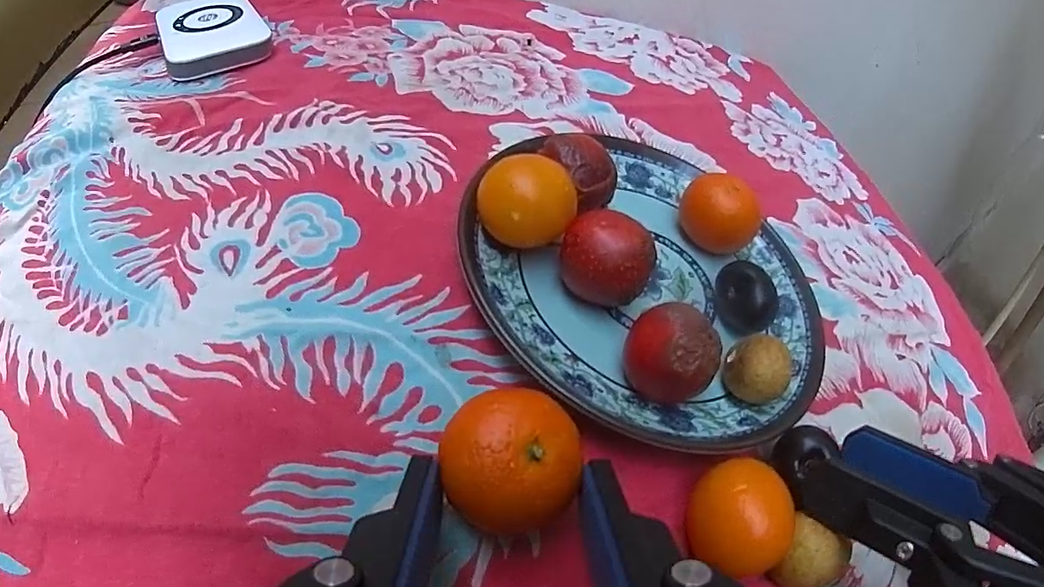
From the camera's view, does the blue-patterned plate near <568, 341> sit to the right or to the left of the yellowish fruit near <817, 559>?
left
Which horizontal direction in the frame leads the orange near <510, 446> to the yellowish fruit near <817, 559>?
right
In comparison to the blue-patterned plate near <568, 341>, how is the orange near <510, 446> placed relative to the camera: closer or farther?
closer
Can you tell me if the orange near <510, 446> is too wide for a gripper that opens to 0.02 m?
yes
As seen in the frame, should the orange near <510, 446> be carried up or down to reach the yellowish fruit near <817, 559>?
down
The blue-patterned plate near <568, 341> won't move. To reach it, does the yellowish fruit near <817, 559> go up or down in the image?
up
